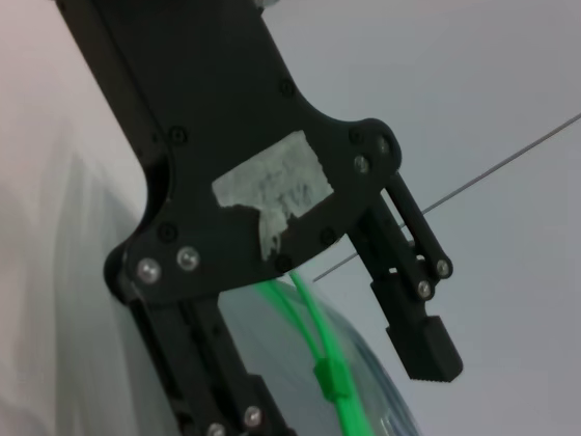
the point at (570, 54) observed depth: 56 centimetres.
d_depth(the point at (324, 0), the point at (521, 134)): 15 centimetres.
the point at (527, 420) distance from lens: 48 centimetres.
